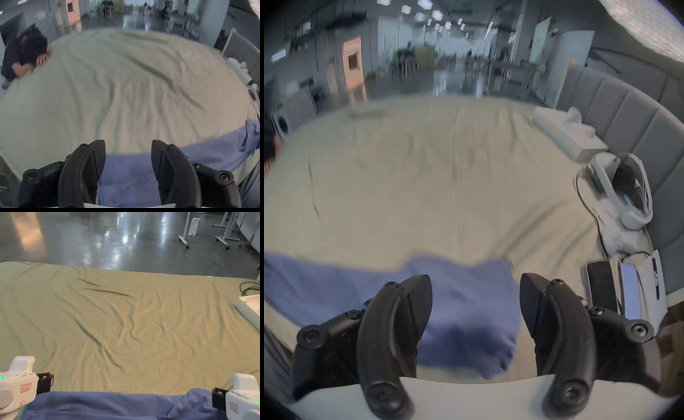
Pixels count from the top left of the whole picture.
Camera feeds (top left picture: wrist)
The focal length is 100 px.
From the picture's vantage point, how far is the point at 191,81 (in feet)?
1.095

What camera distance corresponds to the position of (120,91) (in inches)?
11.21

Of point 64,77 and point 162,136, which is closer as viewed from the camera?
point 162,136

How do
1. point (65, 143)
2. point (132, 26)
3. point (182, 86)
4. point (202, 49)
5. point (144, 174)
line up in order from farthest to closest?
point (132, 26)
point (202, 49)
point (182, 86)
point (65, 143)
point (144, 174)

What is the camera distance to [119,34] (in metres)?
0.593

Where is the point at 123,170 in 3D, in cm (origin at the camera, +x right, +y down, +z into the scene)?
(-1.2, 13.8, 17.1)

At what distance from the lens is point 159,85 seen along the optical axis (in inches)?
12.05

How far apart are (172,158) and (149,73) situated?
0.312 metres

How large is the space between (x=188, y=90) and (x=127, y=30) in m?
0.726

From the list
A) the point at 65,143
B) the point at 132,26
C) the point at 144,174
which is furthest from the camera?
the point at 132,26

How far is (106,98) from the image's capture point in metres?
0.269

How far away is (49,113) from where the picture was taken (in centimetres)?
23.1

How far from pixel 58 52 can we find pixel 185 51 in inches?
32.70

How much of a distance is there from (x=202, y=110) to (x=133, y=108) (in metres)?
0.228

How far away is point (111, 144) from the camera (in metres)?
0.203

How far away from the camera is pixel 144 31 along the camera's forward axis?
0.677m

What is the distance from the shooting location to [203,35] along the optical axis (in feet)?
6.703

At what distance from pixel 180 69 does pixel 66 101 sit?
454 millimetres

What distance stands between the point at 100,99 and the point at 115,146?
0.136 m

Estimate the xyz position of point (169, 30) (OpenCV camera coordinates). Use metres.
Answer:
(1.441, -2.602, 2.635)

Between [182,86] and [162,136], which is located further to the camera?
[182,86]

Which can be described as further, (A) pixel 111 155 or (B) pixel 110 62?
(B) pixel 110 62

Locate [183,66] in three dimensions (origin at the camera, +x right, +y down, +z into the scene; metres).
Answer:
(0.252, -0.173, 0.389)
